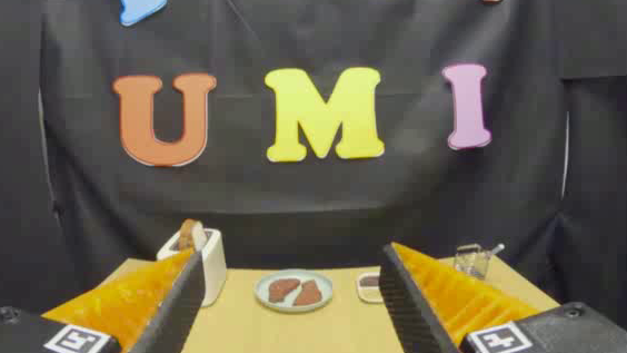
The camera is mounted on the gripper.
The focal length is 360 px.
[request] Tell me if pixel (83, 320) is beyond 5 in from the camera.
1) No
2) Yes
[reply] 1) No
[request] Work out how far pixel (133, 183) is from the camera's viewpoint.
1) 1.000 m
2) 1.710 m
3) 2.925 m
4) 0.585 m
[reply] 1) 1.000 m
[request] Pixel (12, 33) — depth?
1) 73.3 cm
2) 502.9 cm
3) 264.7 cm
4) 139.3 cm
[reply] 1) 73.3 cm
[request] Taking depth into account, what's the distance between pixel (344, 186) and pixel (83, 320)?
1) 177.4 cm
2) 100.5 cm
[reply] 2) 100.5 cm
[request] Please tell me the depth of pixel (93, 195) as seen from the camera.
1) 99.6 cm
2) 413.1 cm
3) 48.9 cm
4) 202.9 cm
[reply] 1) 99.6 cm
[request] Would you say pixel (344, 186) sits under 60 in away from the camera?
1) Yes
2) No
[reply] 1) Yes
